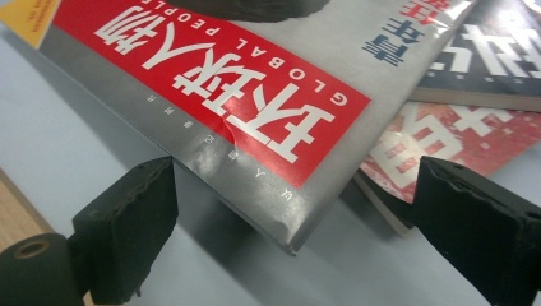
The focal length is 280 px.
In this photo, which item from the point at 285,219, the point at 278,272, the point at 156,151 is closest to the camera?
the point at 285,219

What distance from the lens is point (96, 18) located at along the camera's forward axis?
142mm

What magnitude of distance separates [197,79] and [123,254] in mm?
75

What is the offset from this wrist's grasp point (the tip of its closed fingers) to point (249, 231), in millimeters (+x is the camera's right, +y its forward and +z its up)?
(-17, 1, -24)

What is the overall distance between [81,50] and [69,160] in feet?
0.18

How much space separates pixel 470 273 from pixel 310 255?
0.05m

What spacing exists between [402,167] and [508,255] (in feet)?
0.16

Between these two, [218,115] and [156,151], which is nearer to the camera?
[218,115]

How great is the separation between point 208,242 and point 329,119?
2.65 inches

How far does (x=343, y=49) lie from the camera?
4.83 inches

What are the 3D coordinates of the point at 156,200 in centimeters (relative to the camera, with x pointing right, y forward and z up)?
(-3.1, 7.6, -1.3)

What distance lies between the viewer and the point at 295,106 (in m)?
0.10

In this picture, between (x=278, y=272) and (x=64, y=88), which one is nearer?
(x=278, y=272)

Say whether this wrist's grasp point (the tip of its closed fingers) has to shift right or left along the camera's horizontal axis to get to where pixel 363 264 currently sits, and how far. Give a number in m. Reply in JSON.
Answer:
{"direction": "right", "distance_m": 0.028}

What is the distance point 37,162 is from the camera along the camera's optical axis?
0.399 ft

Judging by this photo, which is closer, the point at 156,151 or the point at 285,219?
the point at 285,219

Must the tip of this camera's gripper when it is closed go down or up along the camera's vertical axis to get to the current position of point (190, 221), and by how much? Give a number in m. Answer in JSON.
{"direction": "down", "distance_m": 0.020}

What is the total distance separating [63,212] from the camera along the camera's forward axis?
0.11 metres

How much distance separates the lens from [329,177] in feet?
0.30

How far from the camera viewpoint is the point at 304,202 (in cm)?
8.8

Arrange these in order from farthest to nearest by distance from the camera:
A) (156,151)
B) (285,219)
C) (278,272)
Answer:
(156,151), (278,272), (285,219)

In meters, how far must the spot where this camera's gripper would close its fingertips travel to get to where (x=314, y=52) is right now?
0.05

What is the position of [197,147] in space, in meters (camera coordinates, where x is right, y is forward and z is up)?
(-0.026, 0.100, 0.002)

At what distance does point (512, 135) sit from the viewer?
0.389 feet

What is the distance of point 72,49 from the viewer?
0.13 m

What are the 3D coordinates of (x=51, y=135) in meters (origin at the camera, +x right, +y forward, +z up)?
(-0.103, 0.129, 0.008)

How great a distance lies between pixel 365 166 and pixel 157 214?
0.245 ft
